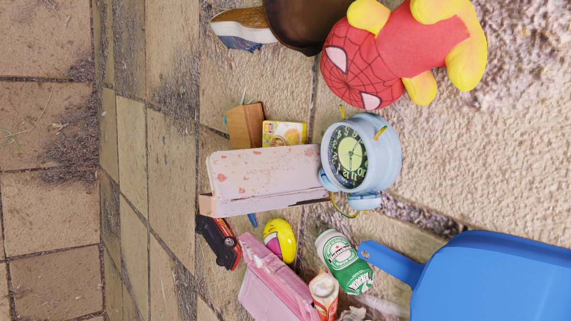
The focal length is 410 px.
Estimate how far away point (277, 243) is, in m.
0.774
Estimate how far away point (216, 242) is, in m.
0.994
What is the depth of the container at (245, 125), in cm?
82.3
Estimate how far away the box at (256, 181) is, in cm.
64.5
